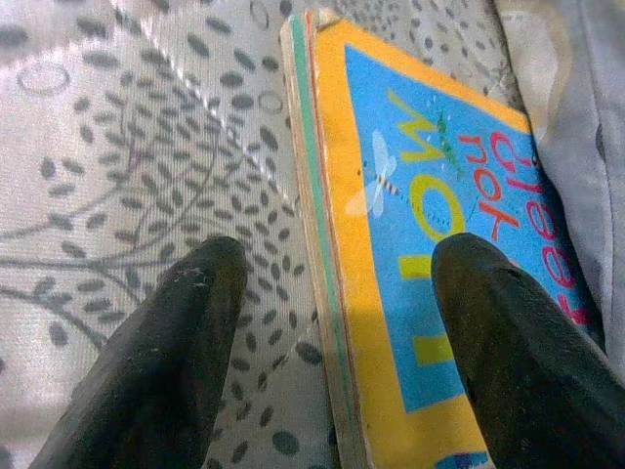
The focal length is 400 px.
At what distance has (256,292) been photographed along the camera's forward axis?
111 mm

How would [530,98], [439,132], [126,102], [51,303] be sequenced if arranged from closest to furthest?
1. [51,303]
2. [126,102]
3. [439,132]
4. [530,98]

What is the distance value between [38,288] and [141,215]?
0.089 feet

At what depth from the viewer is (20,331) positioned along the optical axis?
0.081 m

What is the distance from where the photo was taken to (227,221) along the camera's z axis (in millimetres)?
114

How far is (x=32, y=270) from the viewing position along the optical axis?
0.278 feet

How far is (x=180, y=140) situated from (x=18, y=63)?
0.130ft

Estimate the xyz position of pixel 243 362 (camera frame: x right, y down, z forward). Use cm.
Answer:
(-1.9, 3.3, 10.3)

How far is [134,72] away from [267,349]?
84 millimetres

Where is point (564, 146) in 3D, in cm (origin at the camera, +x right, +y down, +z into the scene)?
(13.0, -4.6, 20.6)

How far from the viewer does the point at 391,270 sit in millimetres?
124

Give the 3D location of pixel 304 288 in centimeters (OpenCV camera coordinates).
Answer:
(-0.3, 1.6, 11.9)

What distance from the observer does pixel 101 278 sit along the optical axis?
0.091 metres

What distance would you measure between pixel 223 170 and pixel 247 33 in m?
0.050

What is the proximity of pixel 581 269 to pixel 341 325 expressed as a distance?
0.164 metres

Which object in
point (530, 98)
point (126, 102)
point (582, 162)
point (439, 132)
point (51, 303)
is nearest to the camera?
point (51, 303)

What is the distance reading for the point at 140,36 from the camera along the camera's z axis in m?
0.112

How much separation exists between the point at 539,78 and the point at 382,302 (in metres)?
0.187

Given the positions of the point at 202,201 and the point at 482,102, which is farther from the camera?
the point at 482,102

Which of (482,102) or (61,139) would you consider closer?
(61,139)

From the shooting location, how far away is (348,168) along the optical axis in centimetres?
12.8

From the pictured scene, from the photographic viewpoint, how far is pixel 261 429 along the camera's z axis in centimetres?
10.0

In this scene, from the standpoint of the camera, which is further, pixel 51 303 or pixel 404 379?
pixel 404 379
